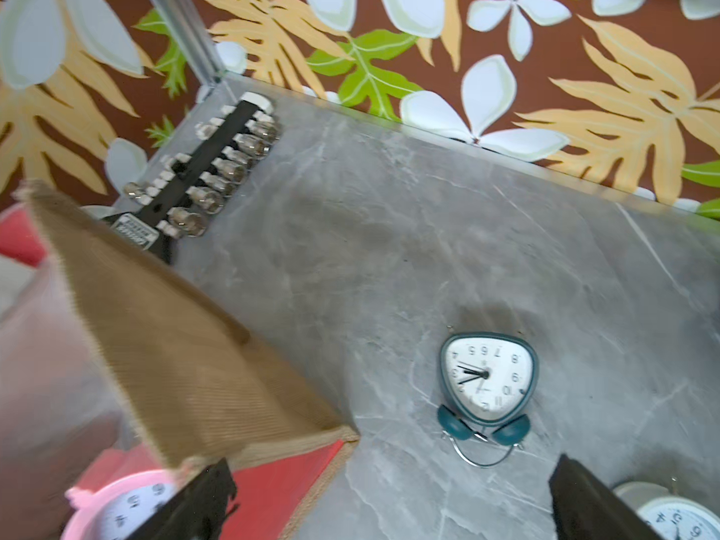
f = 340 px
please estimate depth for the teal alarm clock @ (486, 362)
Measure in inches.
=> 12.2 inches
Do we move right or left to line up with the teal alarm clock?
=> right
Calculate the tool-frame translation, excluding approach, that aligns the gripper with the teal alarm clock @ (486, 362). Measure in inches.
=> right 3.7 inches, then down 4.1 inches
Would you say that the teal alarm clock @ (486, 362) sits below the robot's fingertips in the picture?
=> no
